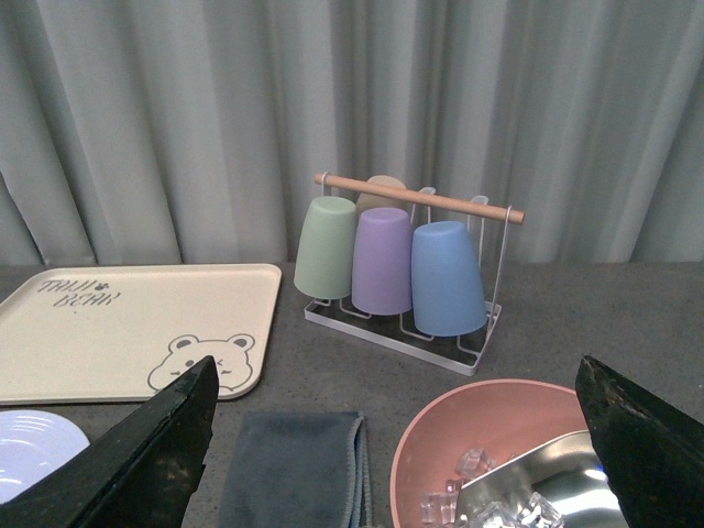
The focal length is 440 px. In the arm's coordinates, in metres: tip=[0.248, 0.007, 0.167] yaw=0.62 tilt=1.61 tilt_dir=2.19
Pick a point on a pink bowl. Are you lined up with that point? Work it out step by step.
Pink bowl: pixel (462, 430)
Spot straight below the gripper: below the picture
Offset right in the picture ≈ 0.072 m
Offset up in the picture ≈ 0.168 m
Picture right, in the arm's axes = (cos(yaw), sin(yaw)) = (cos(0.62), sin(0.62)) = (0.814, 0.581)
Picture up, in the arm's axes = (-sin(yaw), cos(yaw)) = (-0.581, 0.814)
Move = offset right × picture right + offset up × picture up = 0.072 × (0.814, 0.581) + 0.168 × (-0.581, 0.814) = (-0.039, 0.179) m
New position = tip + move = (0.248, 0.007) + (-0.039, 0.179) = (0.209, 0.186) m
Distance to move = √((-0.039)² + 0.179²) = 0.183 m
Lined up (within 0.02 m)? 0.183 ≥ 0.02, so no
